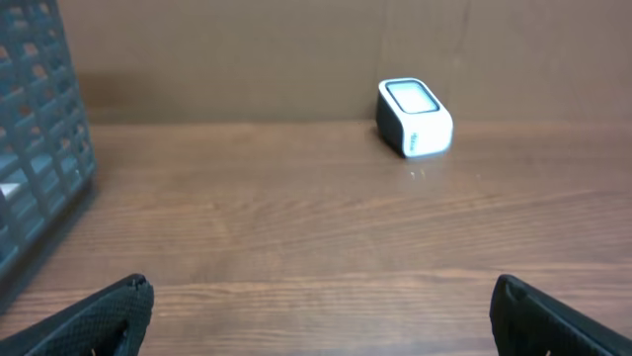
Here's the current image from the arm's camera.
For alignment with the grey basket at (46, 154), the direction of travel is left.
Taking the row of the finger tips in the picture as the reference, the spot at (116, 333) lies below it.
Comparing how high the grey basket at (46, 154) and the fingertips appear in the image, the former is higher.
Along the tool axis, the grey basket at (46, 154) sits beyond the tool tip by 20.8 centimeters.
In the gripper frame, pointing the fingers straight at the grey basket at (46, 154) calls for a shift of 25.5 centimeters to the left and 3.9 centimeters down.
